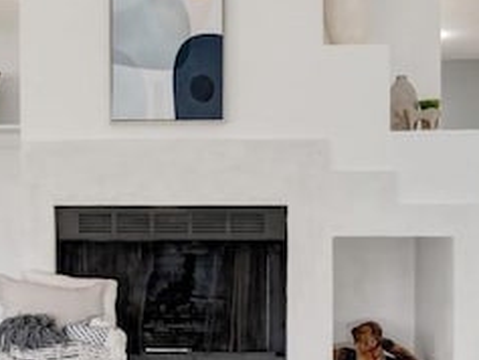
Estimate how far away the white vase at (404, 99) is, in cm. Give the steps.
Endpoints: (403, 74), (405, 130)
True span ~ 26.2 cm
Apparent span = sqrt((405 - 403)**2 + (130 - 74)**2) = 56 px
Focal length ~ 710 px
Depth = focal length * true span / apparent span = 710 * 26.2 / 56 = 332.2 cm
